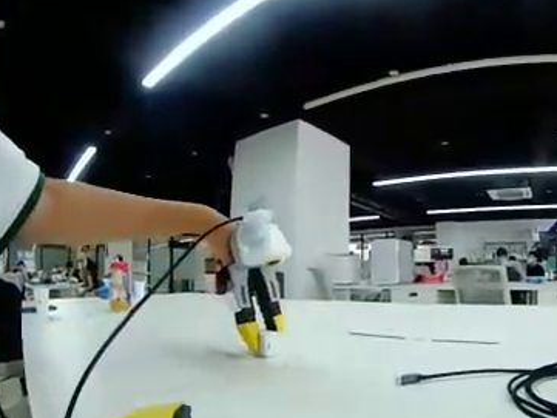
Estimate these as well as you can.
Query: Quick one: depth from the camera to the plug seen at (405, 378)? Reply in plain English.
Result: Looks like 0.30m.
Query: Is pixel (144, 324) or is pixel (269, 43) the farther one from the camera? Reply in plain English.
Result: Looks like pixel (269, 43).
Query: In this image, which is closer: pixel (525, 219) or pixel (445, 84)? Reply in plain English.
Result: The closer one is pixel (445, 84).
